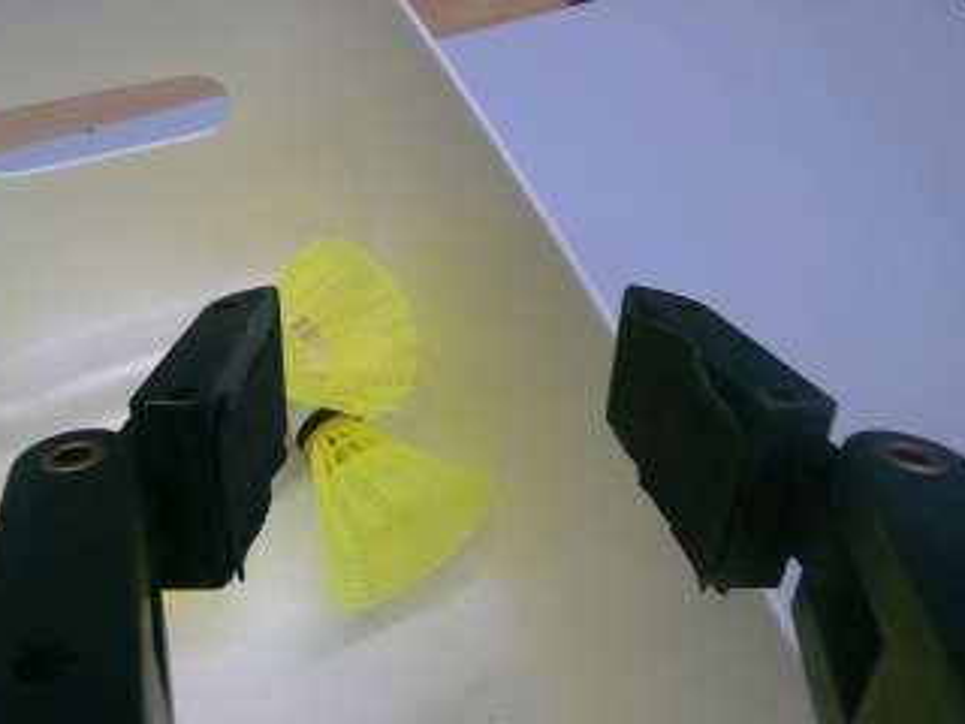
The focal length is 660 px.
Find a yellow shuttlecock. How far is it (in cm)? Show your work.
Location: (345, 309)
Opposite edges: (348, 242), (348, 411)
Apparent size = 411 - 242 = 169 px
True size ≈ 6.2 cm
Depth = focal length · true size / apparent size = 660 · 6.2 / 169 = 24.2 cm
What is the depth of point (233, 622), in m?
0.238
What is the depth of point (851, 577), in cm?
6.9
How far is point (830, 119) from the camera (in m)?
0.406
